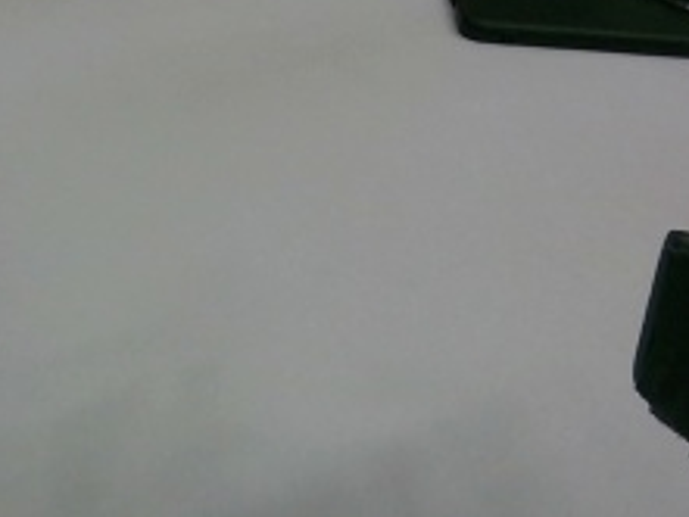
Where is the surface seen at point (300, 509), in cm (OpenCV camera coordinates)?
(-1.1, 6.0, 16.3)

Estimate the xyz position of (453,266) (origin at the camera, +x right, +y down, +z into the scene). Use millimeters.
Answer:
(35, 2, 232)

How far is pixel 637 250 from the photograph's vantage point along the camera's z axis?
0.25 metres

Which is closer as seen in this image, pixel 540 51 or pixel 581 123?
pixel 581 123

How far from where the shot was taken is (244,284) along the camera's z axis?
21.3cm

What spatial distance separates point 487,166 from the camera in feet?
0.91

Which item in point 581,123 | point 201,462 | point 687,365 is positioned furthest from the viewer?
point 581,123

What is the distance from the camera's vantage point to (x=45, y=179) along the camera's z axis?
236mm

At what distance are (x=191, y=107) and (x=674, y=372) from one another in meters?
0.23

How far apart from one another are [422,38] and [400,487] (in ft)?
0.82

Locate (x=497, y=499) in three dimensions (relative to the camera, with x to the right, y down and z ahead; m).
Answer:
(0.036, 0.058, 0.174)

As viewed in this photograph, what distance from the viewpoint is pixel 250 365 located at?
19.1 cm

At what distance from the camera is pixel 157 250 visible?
21.8 cm

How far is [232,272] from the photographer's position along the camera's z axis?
0.707 ft

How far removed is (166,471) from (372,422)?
55mm

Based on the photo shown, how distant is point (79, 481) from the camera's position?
15.9cm

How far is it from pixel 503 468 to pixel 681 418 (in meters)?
0.09

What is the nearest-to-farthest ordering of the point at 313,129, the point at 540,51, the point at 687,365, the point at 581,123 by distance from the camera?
the point at 687,365
the point at 313,129
the point at 581,123
the point at 540,51

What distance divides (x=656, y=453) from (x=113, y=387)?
5.64 inches

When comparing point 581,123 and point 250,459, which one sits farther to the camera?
point 581,123

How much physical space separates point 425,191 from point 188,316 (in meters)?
0.10

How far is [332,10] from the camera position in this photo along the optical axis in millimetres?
365

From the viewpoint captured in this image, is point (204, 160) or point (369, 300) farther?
point (204, 160)
